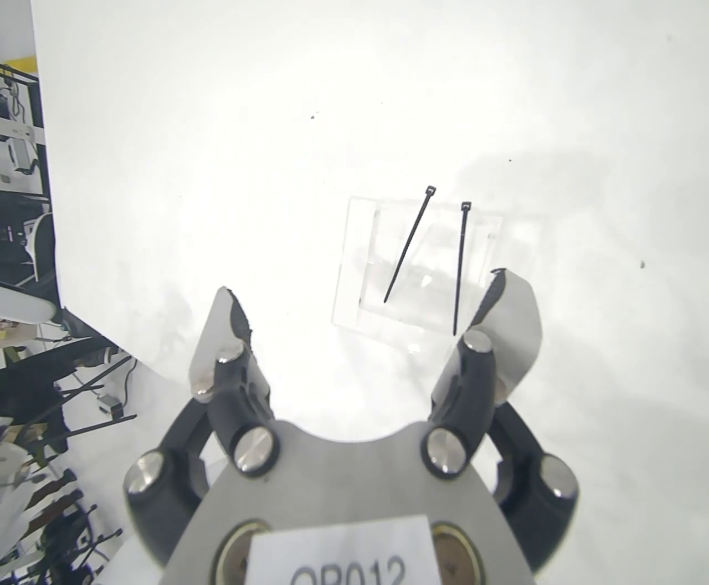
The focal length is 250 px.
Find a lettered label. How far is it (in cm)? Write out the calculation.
Position in the image: (338, 550)
Edge pixels: (249, 549), (433, 549)
Apparent size = 433 - 249 = 184 px
Physical size: about 3.3 cm
Distance from the camera = focal length * physical size / apparent size = 250 * 3.3 / 184 = 4.5 cm
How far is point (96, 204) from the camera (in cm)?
37.9
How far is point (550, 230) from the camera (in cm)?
15.3
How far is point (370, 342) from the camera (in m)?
0.216
